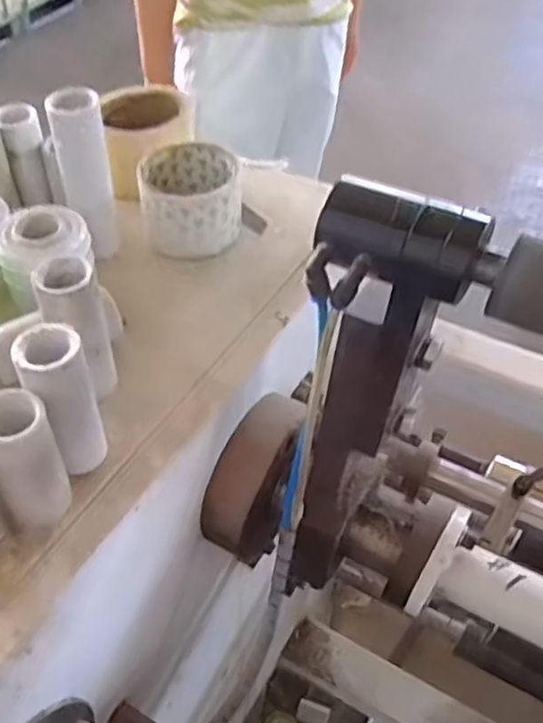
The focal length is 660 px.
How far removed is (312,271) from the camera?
0.39 m

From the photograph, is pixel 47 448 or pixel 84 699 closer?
pixel 47 448

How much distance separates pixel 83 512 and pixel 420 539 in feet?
0.82

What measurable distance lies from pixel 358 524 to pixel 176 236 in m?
0.28

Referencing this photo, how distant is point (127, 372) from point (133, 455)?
83 mm

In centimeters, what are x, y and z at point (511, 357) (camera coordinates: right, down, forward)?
(22.4, 0.4, 67.4)

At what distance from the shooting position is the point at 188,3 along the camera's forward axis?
1451 mm

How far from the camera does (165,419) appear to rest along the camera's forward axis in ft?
1.52

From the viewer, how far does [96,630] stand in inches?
16.55

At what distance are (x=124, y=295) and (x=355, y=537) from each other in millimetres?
284

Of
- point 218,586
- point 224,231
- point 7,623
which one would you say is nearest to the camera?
point 7,623

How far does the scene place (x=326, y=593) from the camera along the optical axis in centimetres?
147.5

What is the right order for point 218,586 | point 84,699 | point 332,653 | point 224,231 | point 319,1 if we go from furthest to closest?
point 319,1
point 332,653
point 218,586
point 224,231
point 84,699

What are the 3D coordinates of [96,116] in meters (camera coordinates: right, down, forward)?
(-0.136, -0.179, 0.532)

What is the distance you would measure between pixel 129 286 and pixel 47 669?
33.5cm

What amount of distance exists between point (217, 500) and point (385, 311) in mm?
212

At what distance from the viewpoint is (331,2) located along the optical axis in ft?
4.91

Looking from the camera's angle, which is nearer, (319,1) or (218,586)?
(218,586)

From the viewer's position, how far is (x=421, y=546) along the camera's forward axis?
0.49 metres

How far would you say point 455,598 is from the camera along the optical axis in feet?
1.64

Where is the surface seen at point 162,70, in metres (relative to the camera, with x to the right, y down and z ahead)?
(-0.240, -0.590, 1.510)

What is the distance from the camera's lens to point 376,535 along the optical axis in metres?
0.51

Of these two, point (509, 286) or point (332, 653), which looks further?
point (332, 653)
